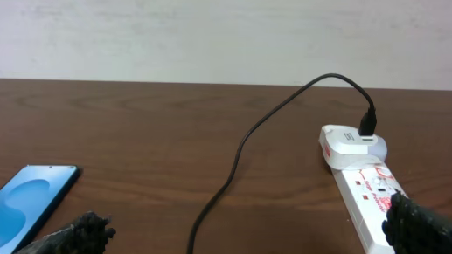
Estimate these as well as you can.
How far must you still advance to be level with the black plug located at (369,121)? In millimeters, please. 238 mm.
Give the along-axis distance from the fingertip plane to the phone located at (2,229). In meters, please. 0.138 m.
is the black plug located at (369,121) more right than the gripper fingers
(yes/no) Yes.
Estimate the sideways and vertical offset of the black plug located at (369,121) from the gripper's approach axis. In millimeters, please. Right 158 mm, then down 62 mm.
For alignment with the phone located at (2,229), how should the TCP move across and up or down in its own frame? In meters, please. Left 0.231 m, then down 0.136 m.
